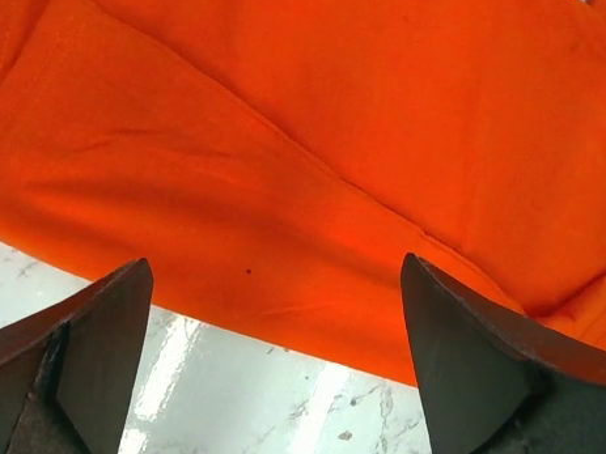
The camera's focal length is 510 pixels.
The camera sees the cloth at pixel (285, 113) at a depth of 30.6 cm.
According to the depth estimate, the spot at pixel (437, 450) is 12.0 cm from the camera.
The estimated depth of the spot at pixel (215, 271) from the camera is 30.3 cm.
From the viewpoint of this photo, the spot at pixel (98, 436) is 10.6 cm away.
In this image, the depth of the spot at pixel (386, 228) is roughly 34.9 cm.
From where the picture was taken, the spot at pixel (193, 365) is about 31.1 cm away.
